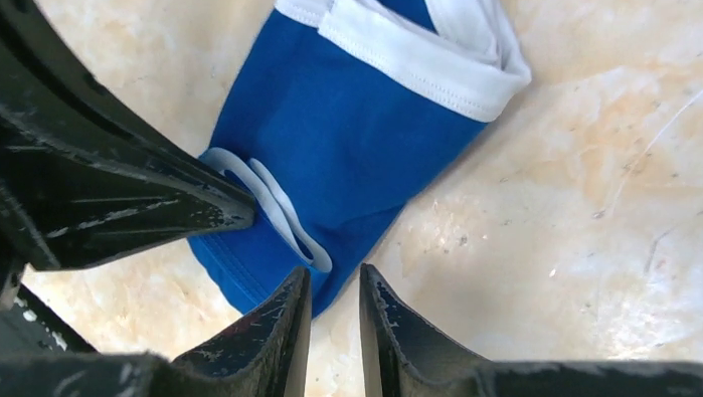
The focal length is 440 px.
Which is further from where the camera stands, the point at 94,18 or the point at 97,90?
the point at 94,18

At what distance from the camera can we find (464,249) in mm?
179

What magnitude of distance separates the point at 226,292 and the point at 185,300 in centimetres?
4.7

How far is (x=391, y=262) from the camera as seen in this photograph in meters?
0.19

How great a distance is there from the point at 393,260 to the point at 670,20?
0.14 meters

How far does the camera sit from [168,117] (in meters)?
0.24

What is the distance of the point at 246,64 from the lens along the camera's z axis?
19.0 cm

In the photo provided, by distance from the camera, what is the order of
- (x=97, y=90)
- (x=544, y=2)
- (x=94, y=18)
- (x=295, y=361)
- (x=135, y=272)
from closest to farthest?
(x=295, y=361) → (x=97, y=90) → (x=544, y=2) → (x=135, y=272) → (x=94, y=18)

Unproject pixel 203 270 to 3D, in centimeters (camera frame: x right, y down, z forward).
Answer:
(-7.8, 3.8, 22.7)

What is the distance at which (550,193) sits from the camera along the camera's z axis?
6.65 inches

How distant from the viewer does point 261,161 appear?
0.649 feet

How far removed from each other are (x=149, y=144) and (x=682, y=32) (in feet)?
0.65

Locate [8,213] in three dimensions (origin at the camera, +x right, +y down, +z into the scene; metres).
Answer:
(-0.113, 0.005, 0.141)

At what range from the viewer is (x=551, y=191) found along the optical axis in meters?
0.17

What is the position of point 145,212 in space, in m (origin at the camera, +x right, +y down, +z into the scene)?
(-0.083, 0.006, 0.174)

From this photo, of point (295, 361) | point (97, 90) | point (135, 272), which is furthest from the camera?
point (135, 272)

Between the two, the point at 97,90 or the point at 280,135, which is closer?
the point at 97,90

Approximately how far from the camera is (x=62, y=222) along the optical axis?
0.16m

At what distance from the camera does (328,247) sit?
0.19 metres

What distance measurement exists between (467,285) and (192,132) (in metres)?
0.16

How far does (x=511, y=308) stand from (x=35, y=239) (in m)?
0.18

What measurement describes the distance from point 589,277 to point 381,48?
0.12 meters

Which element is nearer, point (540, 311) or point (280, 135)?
point (540, 311)
